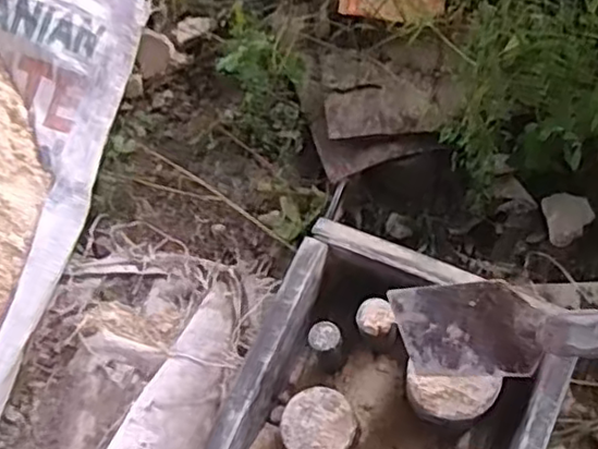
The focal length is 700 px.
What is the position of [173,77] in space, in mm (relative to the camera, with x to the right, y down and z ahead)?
(-141, -168, 859)

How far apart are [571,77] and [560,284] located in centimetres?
19.8

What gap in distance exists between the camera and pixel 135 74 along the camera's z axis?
33.83 inches

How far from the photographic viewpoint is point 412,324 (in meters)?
0.519

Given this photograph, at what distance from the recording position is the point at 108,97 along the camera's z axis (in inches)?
31.57

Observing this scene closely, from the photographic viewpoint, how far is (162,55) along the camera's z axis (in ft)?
2.817

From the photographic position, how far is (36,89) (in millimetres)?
842

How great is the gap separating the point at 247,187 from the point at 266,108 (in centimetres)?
9.3

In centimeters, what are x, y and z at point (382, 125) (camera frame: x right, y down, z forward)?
(8.9, -9.9, 72.5)

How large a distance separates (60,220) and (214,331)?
0.212m

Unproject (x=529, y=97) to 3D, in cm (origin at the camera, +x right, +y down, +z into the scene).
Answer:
(21.8, -11.8, 65.2)

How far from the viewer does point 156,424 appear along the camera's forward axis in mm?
640

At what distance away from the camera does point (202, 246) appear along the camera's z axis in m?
0.756

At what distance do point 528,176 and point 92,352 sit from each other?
1.533 ft

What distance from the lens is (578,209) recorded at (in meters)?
0.683

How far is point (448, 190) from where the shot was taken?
2.421 ft
